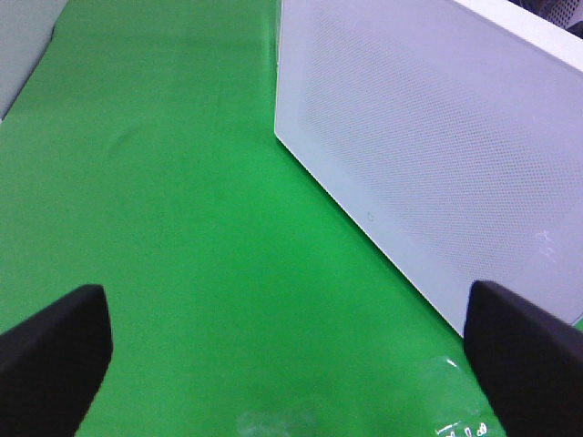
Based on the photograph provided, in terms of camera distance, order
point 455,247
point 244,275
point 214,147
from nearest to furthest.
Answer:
1. point 455,247
2. point 244,275
3. point 214,147

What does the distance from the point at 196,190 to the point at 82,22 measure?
456 millimetres

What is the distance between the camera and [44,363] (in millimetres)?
90

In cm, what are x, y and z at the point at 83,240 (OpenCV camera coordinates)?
(-20.7, 4.2, 45.5)

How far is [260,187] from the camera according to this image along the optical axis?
512 millimetres

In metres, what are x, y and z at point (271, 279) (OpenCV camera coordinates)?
(-0.017, 0.078, 0.429)

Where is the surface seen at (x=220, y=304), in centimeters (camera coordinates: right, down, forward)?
(-6.3, 9.6, 40.9)

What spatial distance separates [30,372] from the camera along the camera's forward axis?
8.6 centimetres

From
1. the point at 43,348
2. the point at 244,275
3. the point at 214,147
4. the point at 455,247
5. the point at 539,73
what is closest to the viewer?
the point at 43,348

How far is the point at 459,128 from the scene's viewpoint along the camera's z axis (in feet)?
0.986

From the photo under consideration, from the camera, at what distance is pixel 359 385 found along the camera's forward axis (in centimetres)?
36.3

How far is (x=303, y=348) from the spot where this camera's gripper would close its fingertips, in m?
0.279

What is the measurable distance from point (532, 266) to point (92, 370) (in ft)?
0.898

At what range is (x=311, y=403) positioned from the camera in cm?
35.2

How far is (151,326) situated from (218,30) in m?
0.533

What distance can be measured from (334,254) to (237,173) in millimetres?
156

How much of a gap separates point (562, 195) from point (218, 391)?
0.280 metres

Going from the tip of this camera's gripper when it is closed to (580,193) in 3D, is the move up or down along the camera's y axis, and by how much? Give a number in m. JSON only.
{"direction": "up", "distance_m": 0.034}

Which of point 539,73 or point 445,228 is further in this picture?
point 445,228

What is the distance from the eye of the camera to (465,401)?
35.7 cm

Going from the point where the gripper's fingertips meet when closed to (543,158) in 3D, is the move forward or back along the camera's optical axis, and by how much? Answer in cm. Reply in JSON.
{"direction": "forward", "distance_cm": 13.6}

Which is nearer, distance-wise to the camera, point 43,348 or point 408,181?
point 43,348

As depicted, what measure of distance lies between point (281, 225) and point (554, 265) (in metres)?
0.261

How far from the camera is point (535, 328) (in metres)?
0.093

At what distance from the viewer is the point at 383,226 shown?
16.71 inches

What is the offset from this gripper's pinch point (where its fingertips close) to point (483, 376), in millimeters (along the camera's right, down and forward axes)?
(48, 13, -7)

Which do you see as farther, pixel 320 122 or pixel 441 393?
pixel 320 122
